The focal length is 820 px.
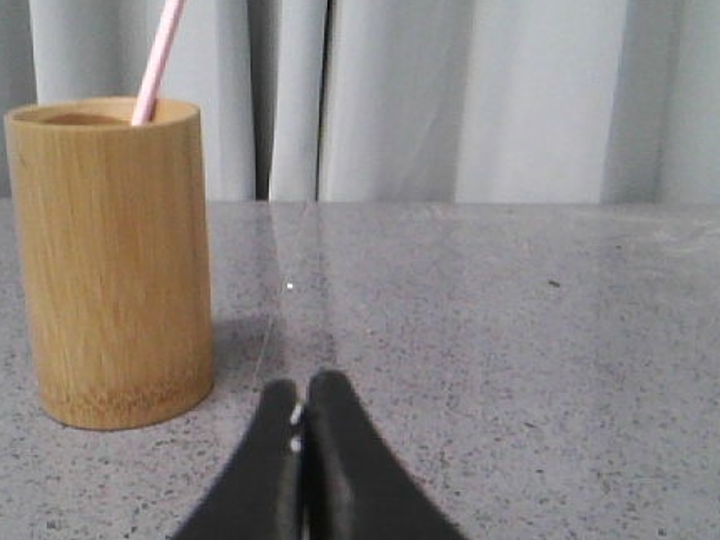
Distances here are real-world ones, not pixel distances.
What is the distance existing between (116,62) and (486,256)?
0.366 m

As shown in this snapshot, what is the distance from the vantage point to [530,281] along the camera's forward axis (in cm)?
52.5

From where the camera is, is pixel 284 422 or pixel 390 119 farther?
pixel 390 119

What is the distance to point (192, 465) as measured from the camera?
32.5 centimetres

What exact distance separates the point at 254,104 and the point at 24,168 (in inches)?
15.62

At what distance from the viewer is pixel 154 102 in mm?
372

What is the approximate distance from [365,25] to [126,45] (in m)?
0.212

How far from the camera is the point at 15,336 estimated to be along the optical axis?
43.4 cm

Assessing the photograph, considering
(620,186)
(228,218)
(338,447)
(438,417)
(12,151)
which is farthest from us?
(620,186)

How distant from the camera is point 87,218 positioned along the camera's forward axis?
0.313 meters

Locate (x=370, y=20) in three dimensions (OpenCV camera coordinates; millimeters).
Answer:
(8, -198, 646)

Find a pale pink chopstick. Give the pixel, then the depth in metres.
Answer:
[169,14], 0.375 metres

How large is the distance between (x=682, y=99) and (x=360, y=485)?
694mm

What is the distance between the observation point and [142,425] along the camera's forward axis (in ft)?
1.145

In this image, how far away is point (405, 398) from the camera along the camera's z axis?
37.9 centimetres

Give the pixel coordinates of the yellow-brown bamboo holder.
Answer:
(112, 261)

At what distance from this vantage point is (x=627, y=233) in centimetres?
62.0

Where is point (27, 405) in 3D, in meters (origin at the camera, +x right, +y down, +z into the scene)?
(-0.149, 0.060, 0.365)

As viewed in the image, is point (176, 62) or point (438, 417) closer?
point (438, 417)
